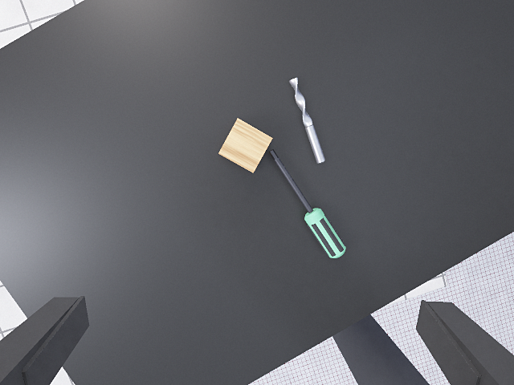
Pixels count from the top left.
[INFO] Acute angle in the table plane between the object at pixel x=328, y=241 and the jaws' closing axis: 55 degrees
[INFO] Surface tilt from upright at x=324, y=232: 82 degrees
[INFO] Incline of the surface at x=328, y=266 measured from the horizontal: 0 degrees
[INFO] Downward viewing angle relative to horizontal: 82 degrees
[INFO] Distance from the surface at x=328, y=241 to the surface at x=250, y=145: 12.9cm
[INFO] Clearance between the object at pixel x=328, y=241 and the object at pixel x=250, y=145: 0.5cm
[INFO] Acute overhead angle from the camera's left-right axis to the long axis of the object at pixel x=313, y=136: 70 degrees
